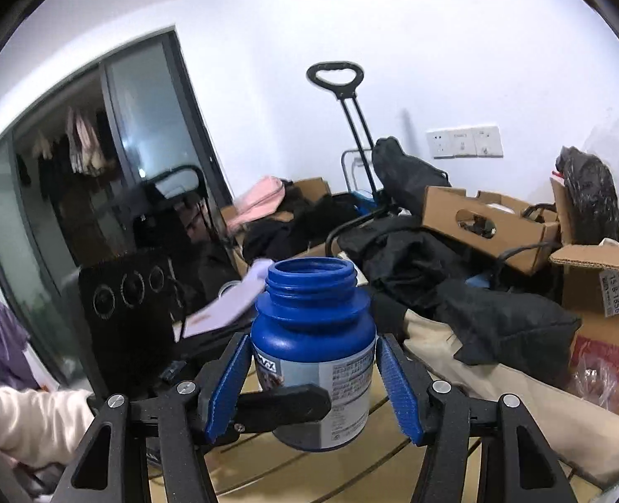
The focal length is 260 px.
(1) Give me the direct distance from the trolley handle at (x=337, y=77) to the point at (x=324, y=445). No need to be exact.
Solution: 1133 millimetres.
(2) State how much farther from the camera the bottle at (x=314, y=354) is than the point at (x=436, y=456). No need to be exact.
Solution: 54 millimetres.
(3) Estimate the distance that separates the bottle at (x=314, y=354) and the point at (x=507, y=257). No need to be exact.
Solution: 258 millimetres.
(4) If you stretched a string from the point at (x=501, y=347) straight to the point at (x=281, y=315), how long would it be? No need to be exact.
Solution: 226 millimetres.
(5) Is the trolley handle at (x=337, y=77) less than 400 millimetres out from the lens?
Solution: No.
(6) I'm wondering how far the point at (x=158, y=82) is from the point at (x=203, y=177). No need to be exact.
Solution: 1267 millimetres.
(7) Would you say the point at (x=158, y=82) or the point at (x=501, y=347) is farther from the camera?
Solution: The point at (x=158, y=82).
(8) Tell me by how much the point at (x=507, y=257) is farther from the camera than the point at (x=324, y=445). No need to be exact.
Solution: 122 millimetres.
